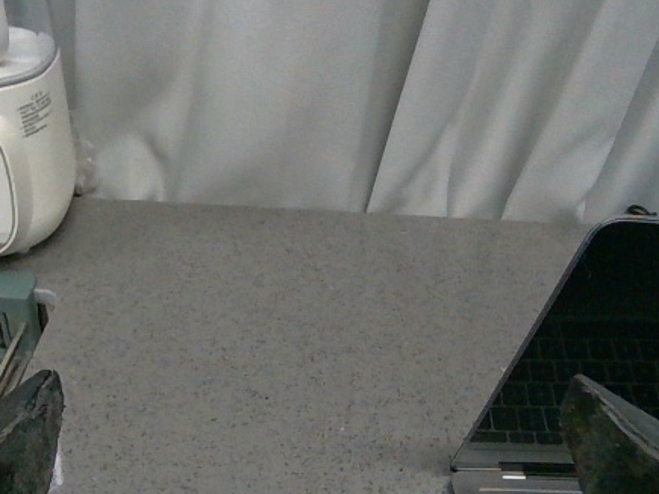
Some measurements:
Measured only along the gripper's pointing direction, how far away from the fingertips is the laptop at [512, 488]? Approx. 0.186 m.
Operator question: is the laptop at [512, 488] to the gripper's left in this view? no
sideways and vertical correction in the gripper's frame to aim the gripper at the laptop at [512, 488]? Right: 0.157 m; down: 0.239 m.
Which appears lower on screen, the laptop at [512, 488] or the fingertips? The laptop at [512, 488].
